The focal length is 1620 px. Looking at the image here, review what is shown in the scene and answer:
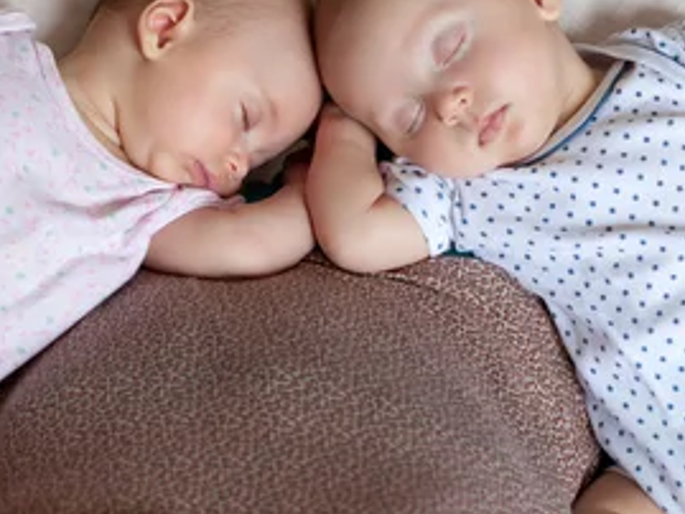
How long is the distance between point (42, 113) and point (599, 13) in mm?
479

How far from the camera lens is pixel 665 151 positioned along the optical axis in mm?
1218

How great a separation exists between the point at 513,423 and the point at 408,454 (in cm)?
14

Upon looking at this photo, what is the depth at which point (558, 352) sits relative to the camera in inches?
47.3

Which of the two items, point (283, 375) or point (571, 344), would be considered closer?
point (283, 375)

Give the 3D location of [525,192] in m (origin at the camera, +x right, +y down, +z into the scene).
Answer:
(0.14, -0.05, 1.21)

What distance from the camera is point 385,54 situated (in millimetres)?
1189

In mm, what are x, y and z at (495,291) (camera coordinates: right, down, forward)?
(111, 25, 1184)

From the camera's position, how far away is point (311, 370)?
1.01 m

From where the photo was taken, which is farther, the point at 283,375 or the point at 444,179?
the point at 444,179

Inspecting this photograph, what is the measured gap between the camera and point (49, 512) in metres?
0.94

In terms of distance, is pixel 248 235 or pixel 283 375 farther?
pixel 248 235

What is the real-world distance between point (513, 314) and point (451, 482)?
253mm

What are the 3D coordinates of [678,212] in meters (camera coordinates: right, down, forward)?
(0.25, -0.03, 1.20)

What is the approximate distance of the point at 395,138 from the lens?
1226 millimetres

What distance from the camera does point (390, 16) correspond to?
119 centimetres

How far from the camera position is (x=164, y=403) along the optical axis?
99 centimetres

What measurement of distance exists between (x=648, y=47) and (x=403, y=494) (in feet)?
1.67

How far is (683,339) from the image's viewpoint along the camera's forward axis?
1166mm

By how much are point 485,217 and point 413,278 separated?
0.08 metres

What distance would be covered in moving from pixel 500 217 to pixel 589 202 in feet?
0.22
